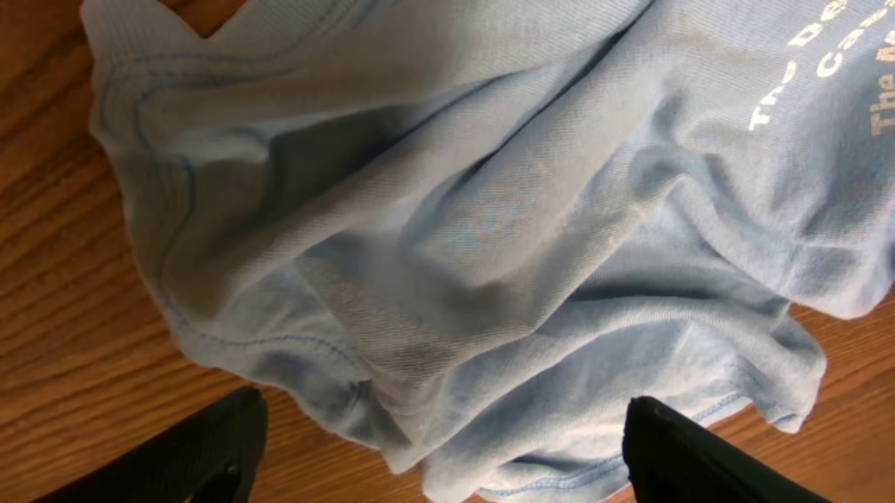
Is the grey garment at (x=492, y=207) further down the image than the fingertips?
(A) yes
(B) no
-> B
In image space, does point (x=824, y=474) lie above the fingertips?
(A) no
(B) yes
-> A
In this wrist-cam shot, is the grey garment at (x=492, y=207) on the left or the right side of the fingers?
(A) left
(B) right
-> B
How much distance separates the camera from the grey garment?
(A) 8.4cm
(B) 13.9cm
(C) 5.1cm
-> B
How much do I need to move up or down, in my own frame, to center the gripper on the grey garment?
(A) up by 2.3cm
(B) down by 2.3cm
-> A
